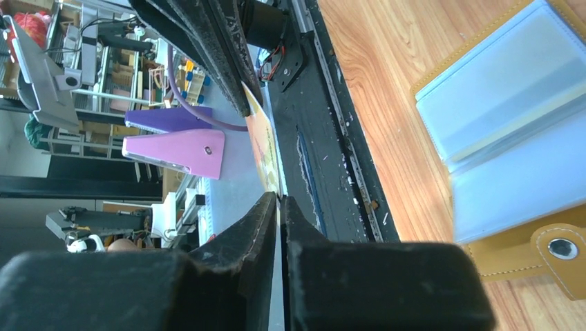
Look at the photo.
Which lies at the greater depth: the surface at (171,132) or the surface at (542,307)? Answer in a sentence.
The surface at (171,132) is the more distant one.
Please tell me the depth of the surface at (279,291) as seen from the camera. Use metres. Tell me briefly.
Estimated at 0.403m.
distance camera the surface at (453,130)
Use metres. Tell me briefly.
0.208m or so.
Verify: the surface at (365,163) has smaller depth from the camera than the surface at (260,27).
Yep
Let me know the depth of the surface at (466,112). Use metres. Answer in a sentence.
I'd say 0.201m.
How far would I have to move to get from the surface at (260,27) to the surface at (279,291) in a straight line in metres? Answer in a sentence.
My estimate is 0.375m.
